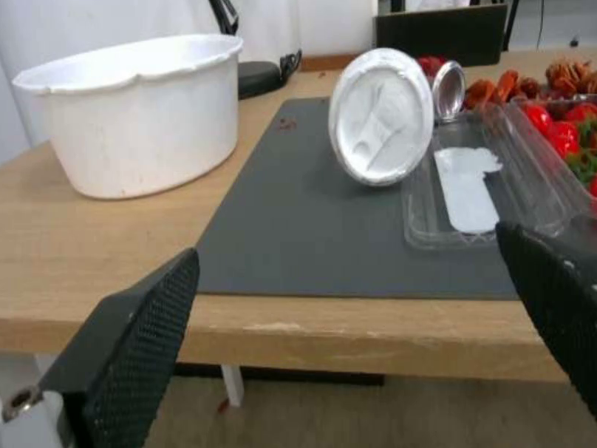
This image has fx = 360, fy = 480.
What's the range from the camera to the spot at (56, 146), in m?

Roughly 0.360 m from the viewpoint.

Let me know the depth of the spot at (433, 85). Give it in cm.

I'd estimate 40.3 cm.

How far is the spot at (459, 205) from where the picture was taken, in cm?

I'd say 27.5 cm.

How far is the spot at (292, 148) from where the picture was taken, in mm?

Maybe 420 mm.

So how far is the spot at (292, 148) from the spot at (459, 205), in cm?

Approximately 20.4 cm.

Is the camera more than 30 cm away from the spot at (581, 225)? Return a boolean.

False

